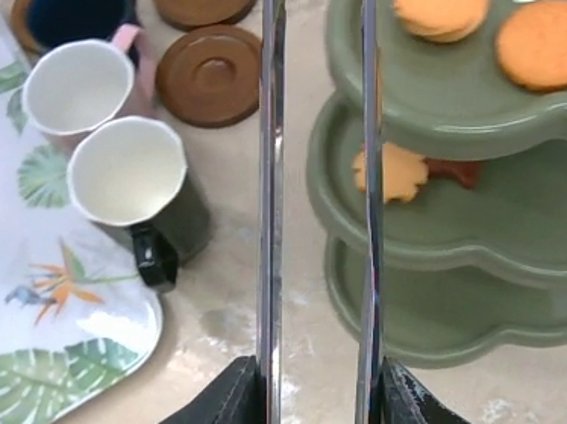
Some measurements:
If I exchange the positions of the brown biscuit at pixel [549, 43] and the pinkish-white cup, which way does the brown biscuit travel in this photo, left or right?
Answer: left
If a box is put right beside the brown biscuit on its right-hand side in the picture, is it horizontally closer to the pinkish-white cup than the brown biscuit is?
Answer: no
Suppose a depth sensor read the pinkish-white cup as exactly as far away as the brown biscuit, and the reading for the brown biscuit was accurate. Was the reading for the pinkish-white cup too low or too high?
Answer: too low
